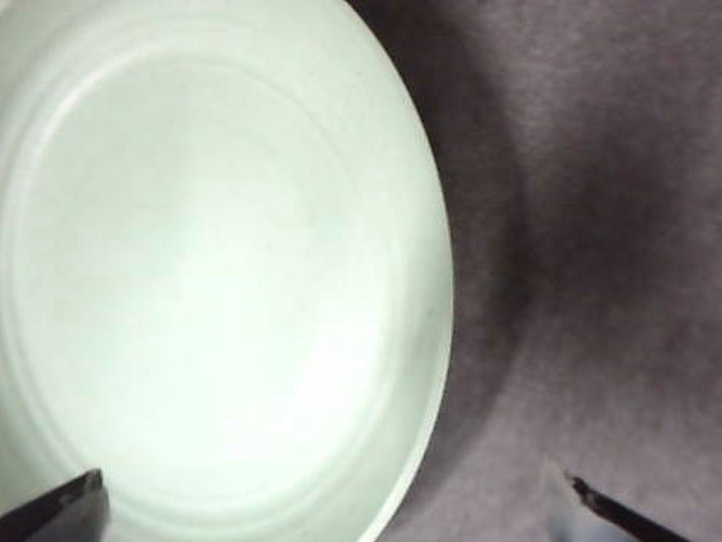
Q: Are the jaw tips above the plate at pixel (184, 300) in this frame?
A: No.
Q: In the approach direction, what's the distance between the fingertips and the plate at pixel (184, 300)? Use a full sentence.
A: In the pointing direction, the distance still to close between the jaws and the plate at pixel (184, 300) is 9 centimeters.
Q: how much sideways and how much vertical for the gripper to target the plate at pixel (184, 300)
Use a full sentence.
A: Relative to where the gripper currently aims, the plate at pixel (184, 300) lies 5 centimeters left and 1 centimeter up.
